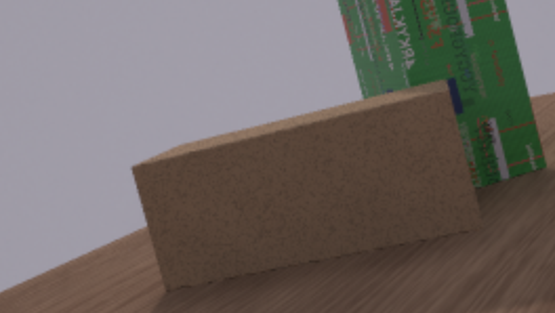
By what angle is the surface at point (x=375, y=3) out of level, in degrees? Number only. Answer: 90
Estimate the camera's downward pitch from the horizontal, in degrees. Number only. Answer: 7
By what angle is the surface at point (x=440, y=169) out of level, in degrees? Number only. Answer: 90
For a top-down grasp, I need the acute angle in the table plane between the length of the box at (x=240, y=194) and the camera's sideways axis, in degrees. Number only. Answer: 14
